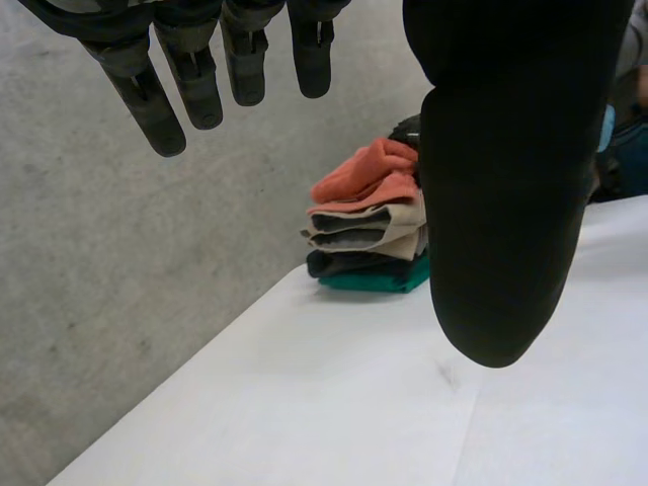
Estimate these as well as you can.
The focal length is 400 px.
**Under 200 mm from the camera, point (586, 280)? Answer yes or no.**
No

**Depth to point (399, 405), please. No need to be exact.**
Approx. 399 mm

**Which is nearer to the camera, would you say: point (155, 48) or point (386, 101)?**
Point (155, 48)

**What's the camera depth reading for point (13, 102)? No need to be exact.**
Approx. 586 mm

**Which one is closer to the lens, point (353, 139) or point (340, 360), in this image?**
Point (340, 360)

